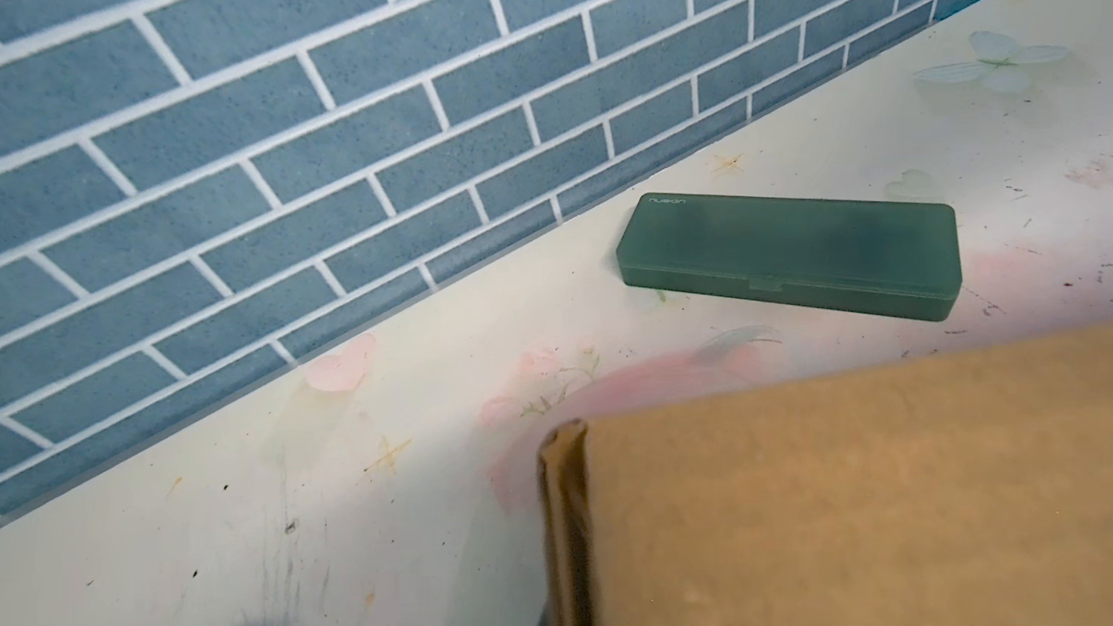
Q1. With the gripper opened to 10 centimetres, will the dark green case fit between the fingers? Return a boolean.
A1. True

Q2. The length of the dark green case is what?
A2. Roughly 19.8 centimetres

